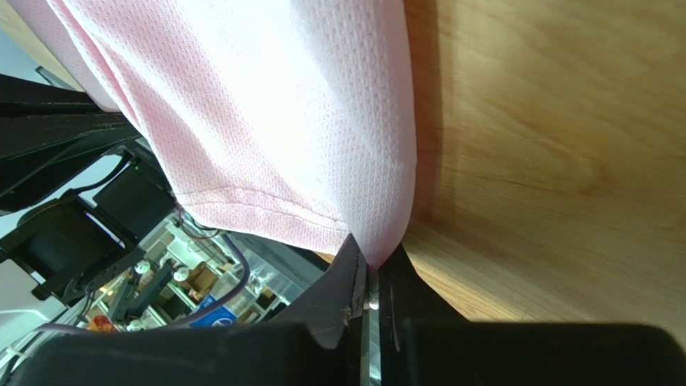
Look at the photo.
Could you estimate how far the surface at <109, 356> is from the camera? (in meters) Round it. It's about 0.03 m away.
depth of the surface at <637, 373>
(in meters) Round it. 0.03 m from the camera.
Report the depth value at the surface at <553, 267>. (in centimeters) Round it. The camera is 9 cm from the surface at <553, 267>.
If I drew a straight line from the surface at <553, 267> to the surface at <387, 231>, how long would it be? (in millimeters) Around 39 mm, point to point.
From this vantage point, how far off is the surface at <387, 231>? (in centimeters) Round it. It's 11 cm away.
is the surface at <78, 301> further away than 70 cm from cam no
